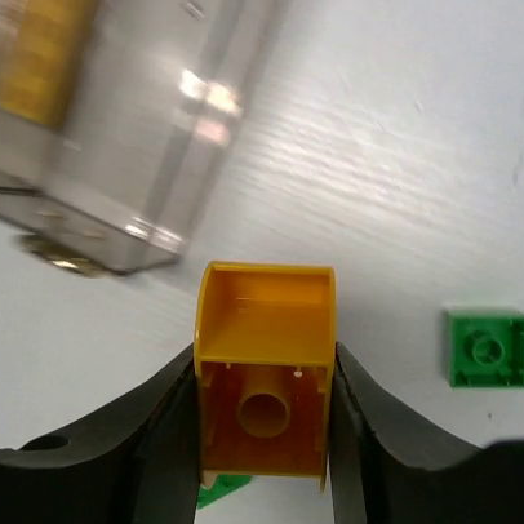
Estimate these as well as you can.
Input: How far does the arm still need to advance before the fingertips are even with the green brick at <489, 340>?
Output: 4cm
Input: Determine whether the green brick at <489, 340> is positioned to the right of the gripper in the frame.
Output: yes
